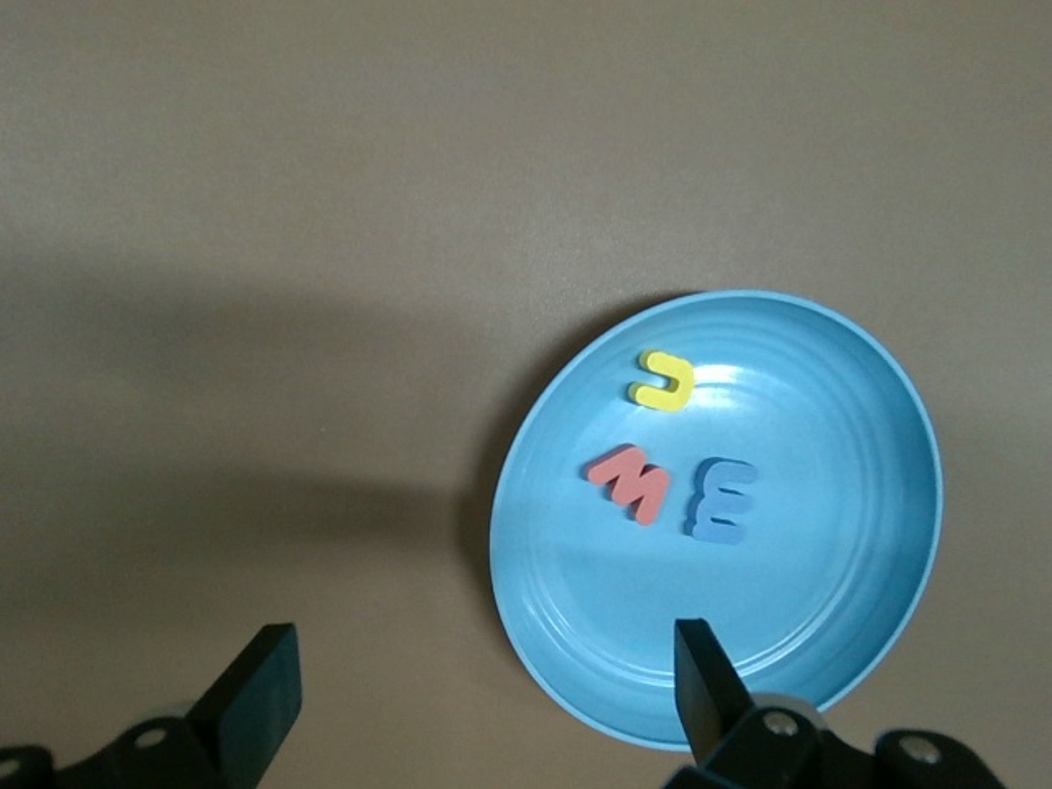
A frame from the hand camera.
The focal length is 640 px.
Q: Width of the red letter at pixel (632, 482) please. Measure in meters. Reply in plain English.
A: It's about 0.022 m across.
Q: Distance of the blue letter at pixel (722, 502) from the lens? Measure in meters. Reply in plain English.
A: About 0.274 m.
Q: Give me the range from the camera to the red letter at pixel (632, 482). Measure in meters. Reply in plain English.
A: The camera is 0.265 m from the red letter at pixel (632, 482).
